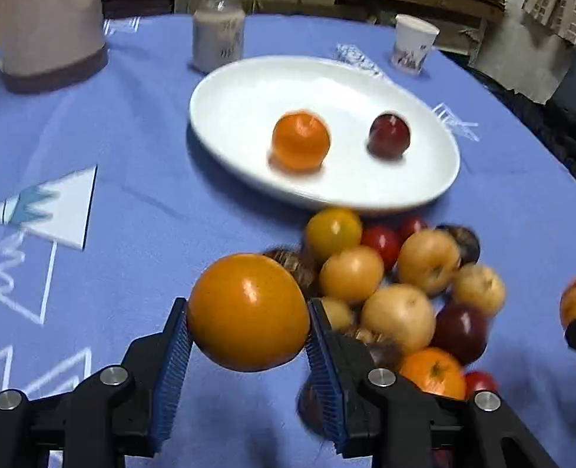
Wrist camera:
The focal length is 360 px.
What is the depth value of the spot at pixel (252, 147)? (in inches) Answer: 12.4
What's the depth to the spot at pixel (481, 32)? (in inches) Answer: 56.2
farther from camera: the spot at pixel (356, 31) than the spot at pixel (331, 342)? Answer: Yep
What's the length of the vector from the spot at pixel (121, 390) to the spot at pixel (331, 342)? (in inches) Answer: 2.2
How much further away from here is the spot at pixel (237, 376) than the spot at pixel (121, 390)? (in inches) Answer: 4.6
